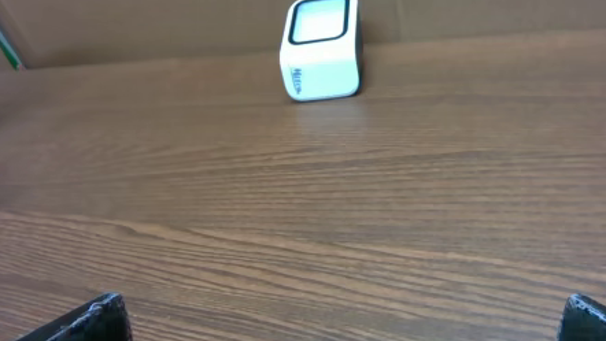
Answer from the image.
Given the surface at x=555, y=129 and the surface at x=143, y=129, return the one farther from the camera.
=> surface at x=143, y=129
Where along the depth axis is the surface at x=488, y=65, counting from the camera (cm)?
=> 50.5
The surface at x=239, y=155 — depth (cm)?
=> 48.1
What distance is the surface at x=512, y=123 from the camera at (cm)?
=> 40.2
